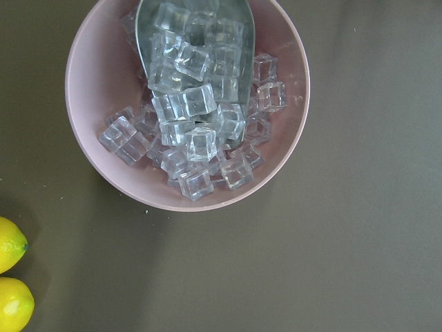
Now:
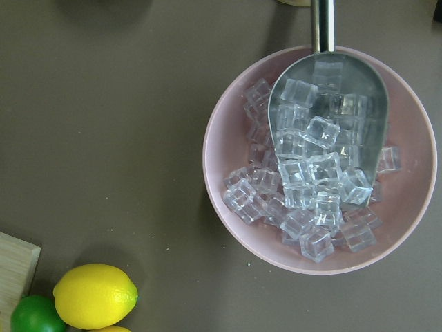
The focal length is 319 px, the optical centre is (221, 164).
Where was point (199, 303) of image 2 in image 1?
[96, 253]
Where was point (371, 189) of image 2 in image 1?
[244, 122]
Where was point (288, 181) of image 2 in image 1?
[163, 117]
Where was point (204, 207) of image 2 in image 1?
hidden
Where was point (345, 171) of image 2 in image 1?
[219, 105]
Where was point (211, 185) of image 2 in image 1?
[78, 121]
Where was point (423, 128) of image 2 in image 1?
[299, 58]
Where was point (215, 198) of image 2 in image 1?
[83, 134]
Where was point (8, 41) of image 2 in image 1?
out of view
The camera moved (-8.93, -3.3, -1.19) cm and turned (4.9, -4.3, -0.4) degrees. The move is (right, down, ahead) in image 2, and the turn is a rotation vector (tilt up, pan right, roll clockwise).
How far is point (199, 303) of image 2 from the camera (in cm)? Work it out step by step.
In image 1: (96, 253)
Lens distortion: small
With the camera's turn undone = (96, 253) rotated by (-4.9, 4.3, 0.4) degrees = (119, 280)
Parallax in x = 119 - 199 = -80 px
Pixels from centre = 119 - 221 = -102 px
Depth = (focal length * move right - pixels from centre * move ahead) / parallax = (319 * (-8.93) - (-102) * (-1.19)) / (-80) = (-2848.67 - 121.38) / (-80) = -2970.05 / (-80) = 37.1 cm
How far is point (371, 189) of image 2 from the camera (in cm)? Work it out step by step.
In image 1: (244, 122)
Lens distortion: small
With the camera's turn undone = (244, 122) rotated by (-4.9, 4.3, 0.4) degrees = (268, 150)
Parallax in x = 268 - 371 = -103 px
Pixels from centre = 268 - 221 = 47 px
Depth = (focal length * move right - pixels from centre * move ahead) / parallax = (319 * (-8.93) - 47 * (-1.19)) / (-103) = (-2848.67 - (-55.93)) / (-103) = -2792.74 / (-103) = 27.1 cm
